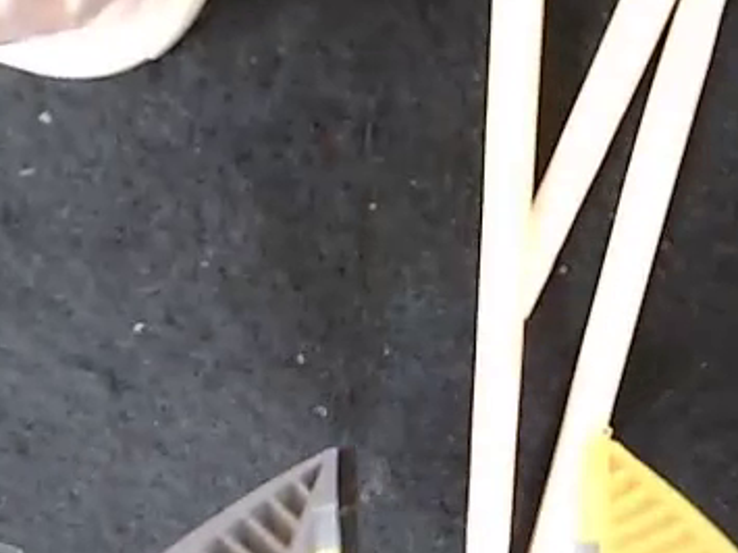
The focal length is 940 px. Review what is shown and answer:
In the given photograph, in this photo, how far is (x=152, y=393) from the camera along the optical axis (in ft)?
0.441

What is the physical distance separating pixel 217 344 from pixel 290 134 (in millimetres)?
31

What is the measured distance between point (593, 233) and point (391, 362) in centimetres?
3.2

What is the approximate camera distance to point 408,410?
0.428ft

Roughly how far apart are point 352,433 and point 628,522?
0.139ft

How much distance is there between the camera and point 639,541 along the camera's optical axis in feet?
0.333

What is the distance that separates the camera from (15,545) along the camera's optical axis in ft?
0.471

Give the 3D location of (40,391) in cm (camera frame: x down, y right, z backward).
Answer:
(1.7, -4.7, -13.6)

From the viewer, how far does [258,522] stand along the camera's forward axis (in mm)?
110

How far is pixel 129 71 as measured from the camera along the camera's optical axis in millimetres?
124

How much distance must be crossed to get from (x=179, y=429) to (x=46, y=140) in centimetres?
4.3

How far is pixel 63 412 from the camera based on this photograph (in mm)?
137

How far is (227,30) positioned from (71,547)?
8.0 cm

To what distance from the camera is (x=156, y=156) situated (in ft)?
0.413

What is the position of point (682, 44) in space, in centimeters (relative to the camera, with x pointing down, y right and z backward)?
(-2.8, 3.8, -11.4)

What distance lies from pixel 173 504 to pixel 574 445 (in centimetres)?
5.9

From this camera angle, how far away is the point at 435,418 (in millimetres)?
130

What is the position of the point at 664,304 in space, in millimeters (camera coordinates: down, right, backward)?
(4, 39, -123)
